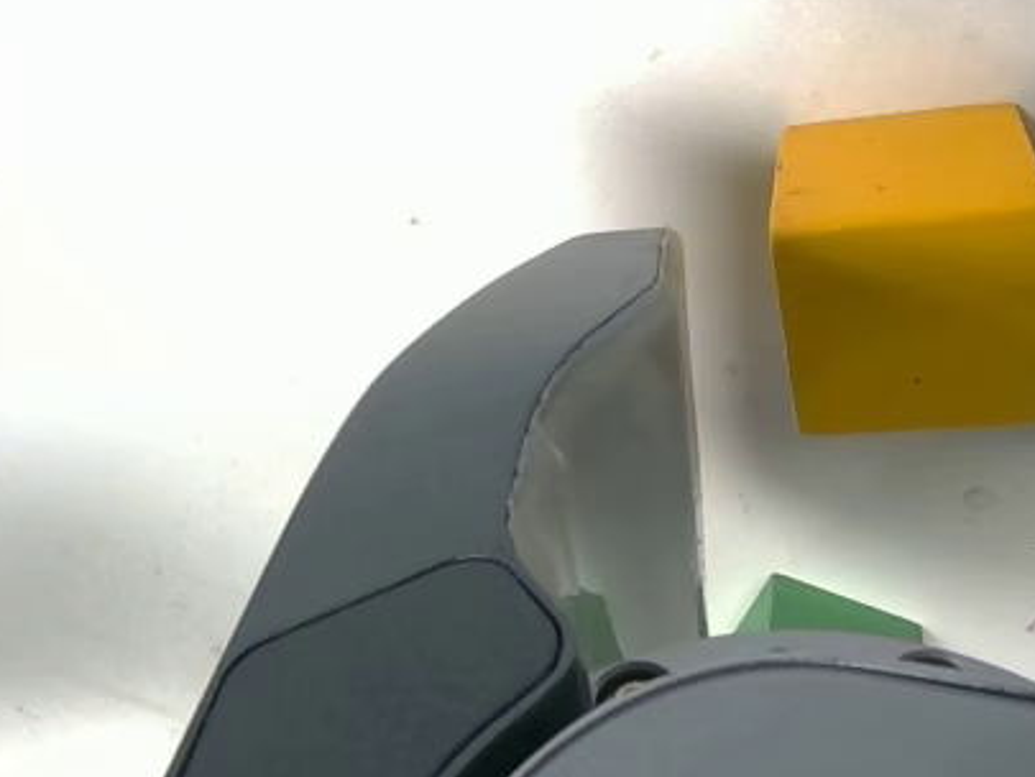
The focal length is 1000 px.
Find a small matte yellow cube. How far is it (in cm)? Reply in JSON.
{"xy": [913, 238], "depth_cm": 14.5}
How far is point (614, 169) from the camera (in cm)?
19.0
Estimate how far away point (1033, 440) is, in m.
0.21
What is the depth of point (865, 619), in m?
0.24
